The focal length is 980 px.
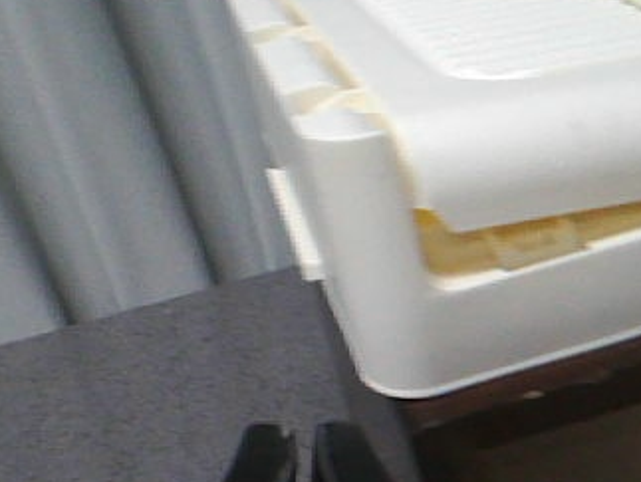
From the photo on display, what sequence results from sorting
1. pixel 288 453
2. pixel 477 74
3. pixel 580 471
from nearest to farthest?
pixel 288 453 < pixel 477 74 < pixel 580 471

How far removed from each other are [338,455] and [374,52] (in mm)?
215

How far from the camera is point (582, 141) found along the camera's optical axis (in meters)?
0.23

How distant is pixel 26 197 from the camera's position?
750mm

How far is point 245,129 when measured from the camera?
757 mm

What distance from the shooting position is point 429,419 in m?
0.25

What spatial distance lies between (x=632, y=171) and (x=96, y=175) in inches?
21.70

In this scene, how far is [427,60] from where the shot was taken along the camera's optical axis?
290mm

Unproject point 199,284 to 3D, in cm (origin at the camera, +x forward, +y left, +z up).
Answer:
(80.1, 9.9, -3.6)

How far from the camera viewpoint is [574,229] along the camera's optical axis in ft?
0.80

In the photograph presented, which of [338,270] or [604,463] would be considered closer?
[338,270]

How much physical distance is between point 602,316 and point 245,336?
47.6 cm

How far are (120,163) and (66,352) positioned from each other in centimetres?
14.9

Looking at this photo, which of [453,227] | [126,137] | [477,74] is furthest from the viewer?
[126,137]

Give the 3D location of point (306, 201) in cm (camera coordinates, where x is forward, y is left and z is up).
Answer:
(29.0, 0.4, 1.2)

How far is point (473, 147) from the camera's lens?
9.18 inches

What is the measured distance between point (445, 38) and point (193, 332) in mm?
455

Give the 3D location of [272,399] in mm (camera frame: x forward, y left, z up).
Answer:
(630, 31, -102)

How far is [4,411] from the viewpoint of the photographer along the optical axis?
686 mm

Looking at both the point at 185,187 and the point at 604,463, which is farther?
the point at 185,187

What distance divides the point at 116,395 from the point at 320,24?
403 millimetres

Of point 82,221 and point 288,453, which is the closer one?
point 288,453

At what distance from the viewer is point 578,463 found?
1.084ft
